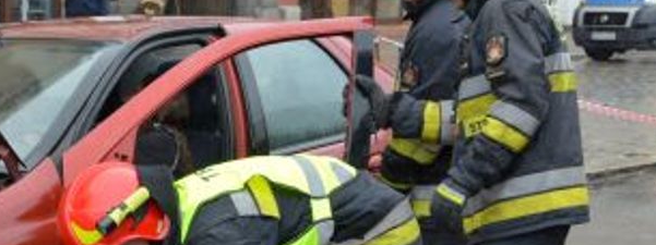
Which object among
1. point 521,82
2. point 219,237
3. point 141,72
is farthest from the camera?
point 141,72

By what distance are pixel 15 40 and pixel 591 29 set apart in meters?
16.3

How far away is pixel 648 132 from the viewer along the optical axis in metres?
13.1

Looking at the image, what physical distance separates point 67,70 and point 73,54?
99 mm

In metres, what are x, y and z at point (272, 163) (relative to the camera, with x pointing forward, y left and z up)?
(3.66, 0.14, -0.10)

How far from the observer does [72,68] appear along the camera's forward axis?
16.1 ft

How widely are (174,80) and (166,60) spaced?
27cm

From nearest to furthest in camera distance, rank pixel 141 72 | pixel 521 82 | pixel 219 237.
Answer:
pixel 219 237 → pixel 521 82 → pixel 141 72

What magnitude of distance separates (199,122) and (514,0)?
122 centimetres

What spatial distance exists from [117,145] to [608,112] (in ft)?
34.0

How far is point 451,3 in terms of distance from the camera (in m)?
5.01

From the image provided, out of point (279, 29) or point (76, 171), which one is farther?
point (279, 29)

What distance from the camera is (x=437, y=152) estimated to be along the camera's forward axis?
499 cm

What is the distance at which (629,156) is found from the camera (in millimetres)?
11726

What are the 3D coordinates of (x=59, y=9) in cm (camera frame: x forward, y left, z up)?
(1750, 314, 133)

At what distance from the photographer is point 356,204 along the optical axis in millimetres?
3776

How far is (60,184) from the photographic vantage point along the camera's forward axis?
14.3 feet

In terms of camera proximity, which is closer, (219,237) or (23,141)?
(219,237)

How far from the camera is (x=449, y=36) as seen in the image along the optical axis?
5.02m

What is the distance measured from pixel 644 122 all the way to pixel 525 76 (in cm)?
983

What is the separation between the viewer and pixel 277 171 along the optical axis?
11.9ft

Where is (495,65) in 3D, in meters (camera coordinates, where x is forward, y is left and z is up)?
(4.22, -0.47, 0.16)

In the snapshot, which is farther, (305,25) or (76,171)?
(305,25)
